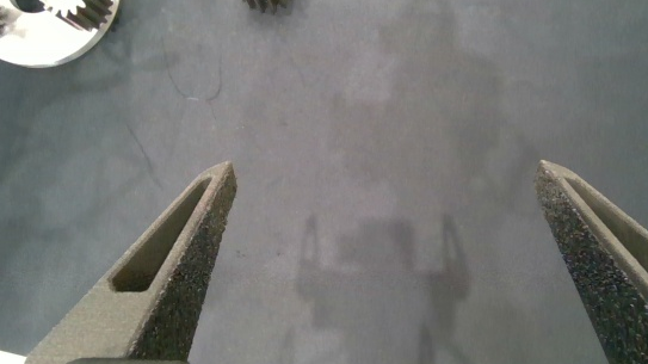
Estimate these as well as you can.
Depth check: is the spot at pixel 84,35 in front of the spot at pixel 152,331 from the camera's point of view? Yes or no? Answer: no
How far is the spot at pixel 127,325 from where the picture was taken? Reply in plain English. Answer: Depth: 7.2 centimetres.
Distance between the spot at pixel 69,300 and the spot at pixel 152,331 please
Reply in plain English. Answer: Just about 31.4 centimetres.
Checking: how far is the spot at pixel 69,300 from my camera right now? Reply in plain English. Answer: 32.6 centimetres from the camera.
